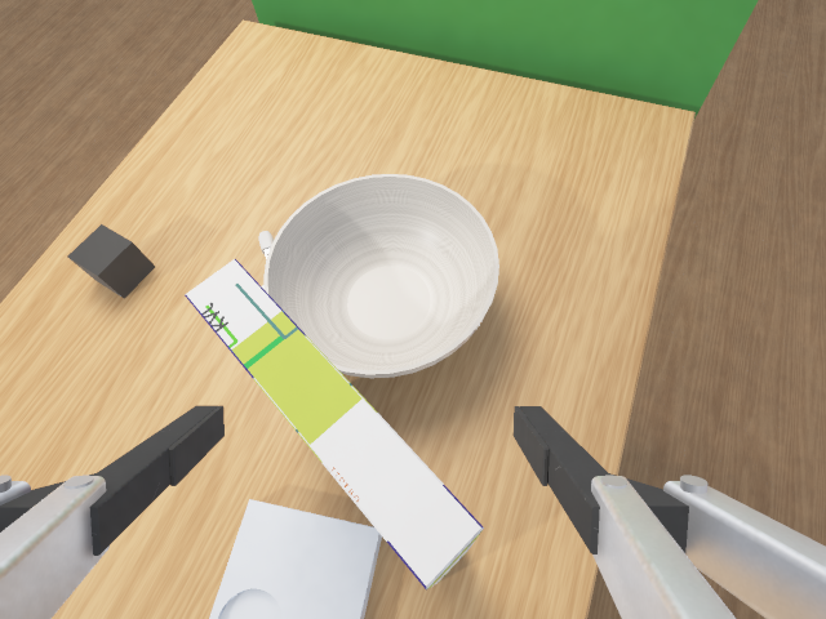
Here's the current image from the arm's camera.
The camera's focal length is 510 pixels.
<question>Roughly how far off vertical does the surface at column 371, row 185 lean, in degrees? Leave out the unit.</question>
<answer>11</answer>
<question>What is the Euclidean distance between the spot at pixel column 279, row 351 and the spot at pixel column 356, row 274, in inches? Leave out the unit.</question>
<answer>10.1</answer>
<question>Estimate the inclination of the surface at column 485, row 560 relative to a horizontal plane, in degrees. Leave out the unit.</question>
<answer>0</answer>
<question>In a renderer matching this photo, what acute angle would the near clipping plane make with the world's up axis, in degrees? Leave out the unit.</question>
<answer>62</answer>
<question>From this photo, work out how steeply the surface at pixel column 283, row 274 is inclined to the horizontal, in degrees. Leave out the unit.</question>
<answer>69</answer>
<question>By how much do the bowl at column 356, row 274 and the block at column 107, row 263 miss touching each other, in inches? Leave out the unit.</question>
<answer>5.6</answer>
